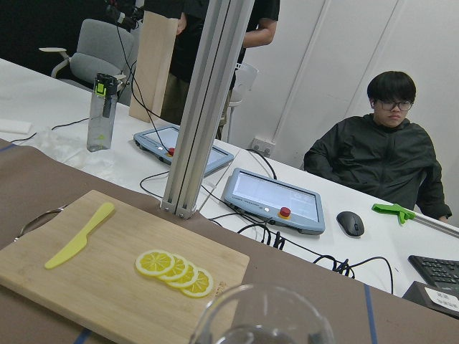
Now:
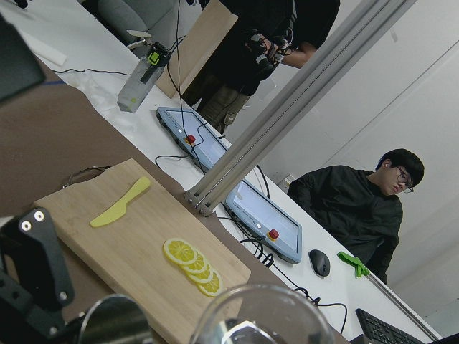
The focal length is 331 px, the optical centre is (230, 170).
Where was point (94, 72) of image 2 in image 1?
[62, 126]
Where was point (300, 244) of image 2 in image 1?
[320, 212]
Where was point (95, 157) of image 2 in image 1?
[52, 202]
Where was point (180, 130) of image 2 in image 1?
[161, 148]
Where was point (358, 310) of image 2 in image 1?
[410, 257]
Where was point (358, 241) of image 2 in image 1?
[394, 186]
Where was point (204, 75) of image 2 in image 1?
[179, 89]
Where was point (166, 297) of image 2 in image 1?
[143, 313]
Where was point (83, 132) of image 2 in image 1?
[38, 183]
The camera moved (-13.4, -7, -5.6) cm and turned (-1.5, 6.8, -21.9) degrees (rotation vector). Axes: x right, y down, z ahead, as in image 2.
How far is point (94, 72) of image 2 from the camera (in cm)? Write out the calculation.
In image 1: (62, 126)
Lens distortion: small
Without the rotation = (62, 126) rotated by (1.5, -6.8, 21.9) degrees = (42, 42)
Disparity in x = 42 - 94 = -52 px
Pixels from centre = 42 - 230 = -188 px
Depth = (focal length × move right - pixels from centre × move ahead) / disparity = (331 × (-13.4) - (-188) × (-5.6)) / (-52) = (-4435.4 - 1052.8) / (-52) = -5488.2 / (-52) = 105.5 cm
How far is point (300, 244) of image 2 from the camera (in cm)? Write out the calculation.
In image 1: (320, 212)
Lens distortion: small
Without the rotation = (320, 212) rotated by (1.5, -6.8, 21.9) degrees = (260, 225)
Disparity in x = 260 - 300 = -40 px
Pixels from centre = 260 - 230 = 30 px
Depth = (focal length × move right - pixels from centre × move ahead) / disparity = (331 × (-13.4) - 30 × (-5.6)) / (-40) = (-4435.4 - (-168)) / (-40) = -4267.4 / (-40) = 106.7 cm
